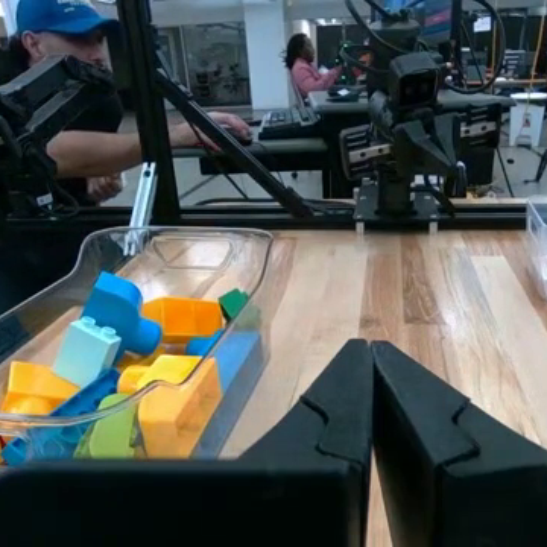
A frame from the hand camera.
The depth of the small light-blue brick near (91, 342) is 12.8 inches.
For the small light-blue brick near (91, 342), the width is 1.4 inches.
